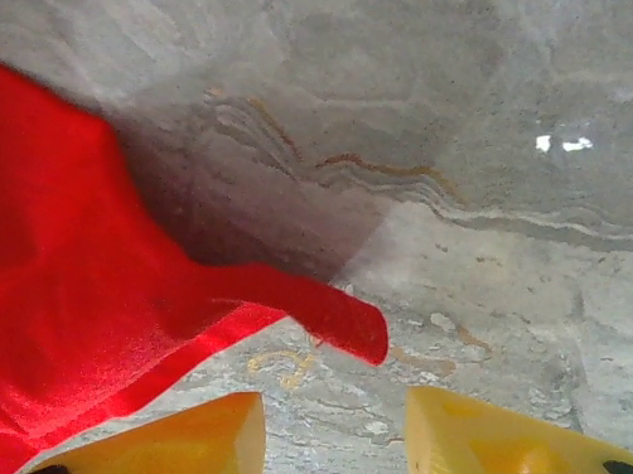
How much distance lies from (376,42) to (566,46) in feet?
0.09

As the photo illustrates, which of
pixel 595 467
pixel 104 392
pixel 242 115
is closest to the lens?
pixel 595 467

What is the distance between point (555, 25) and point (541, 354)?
67mm

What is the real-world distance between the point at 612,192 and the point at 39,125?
0.333 feet

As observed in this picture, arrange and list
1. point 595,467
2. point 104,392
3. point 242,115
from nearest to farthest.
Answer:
point 595,467 < point 242,115 < point 104,392

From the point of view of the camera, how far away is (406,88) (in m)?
0.08

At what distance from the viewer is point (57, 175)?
9.3 cm

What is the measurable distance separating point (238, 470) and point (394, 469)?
0.08 m

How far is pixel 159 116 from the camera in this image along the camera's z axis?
0.09 m

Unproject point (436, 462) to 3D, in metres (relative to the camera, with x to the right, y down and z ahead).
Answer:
(0.017, 0.032, 0.071)

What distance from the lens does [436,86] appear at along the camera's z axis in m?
0.08

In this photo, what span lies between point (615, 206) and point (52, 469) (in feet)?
0.31

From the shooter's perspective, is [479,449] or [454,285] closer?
[479,449]

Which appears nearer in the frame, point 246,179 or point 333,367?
point 246,179

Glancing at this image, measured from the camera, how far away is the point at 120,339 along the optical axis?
0.10m

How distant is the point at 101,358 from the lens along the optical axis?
0.328 feet

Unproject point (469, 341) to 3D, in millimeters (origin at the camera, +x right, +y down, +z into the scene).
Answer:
(33, 22, 105)

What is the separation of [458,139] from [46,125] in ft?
0.24

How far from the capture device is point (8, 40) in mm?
84

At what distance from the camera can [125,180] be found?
9.3 centimetres

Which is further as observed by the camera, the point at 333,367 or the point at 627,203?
the point at 333,367

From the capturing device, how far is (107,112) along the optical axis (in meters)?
0.09

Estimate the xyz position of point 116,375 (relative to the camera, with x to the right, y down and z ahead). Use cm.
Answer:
(-4.1, 2.8, 10.2)
